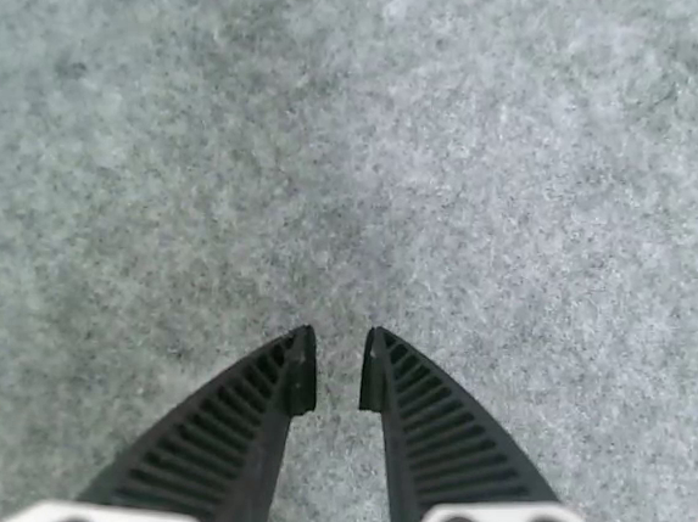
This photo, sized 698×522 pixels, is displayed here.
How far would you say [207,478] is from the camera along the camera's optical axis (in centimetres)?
8.6

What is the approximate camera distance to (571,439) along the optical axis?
0.16 meters

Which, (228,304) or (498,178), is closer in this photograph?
(228,304)

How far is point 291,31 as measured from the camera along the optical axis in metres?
0.16

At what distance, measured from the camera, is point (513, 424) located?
158 mm

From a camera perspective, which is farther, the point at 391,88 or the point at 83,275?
the point at 391,88

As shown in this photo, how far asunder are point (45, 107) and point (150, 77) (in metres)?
0.03

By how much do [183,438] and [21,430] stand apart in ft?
0.20

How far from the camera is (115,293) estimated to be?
0.14 meters

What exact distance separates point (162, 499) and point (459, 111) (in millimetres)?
133

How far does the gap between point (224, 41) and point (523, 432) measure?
0.14 m

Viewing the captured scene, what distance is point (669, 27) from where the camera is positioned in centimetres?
19.0

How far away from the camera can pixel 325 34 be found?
0.527 ft

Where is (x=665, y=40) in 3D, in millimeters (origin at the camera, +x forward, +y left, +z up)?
(189, -109, 76)

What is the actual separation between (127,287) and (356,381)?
6.4cm

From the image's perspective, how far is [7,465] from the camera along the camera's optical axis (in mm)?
128

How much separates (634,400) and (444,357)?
0.06 m

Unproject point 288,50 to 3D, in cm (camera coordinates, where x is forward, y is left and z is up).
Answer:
(15.8, 1.7, 6.0)

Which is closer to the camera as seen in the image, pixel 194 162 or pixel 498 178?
pixel 194 162

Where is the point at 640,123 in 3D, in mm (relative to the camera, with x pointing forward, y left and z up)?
(182, -96, 46)

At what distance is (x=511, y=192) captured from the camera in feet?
0.55
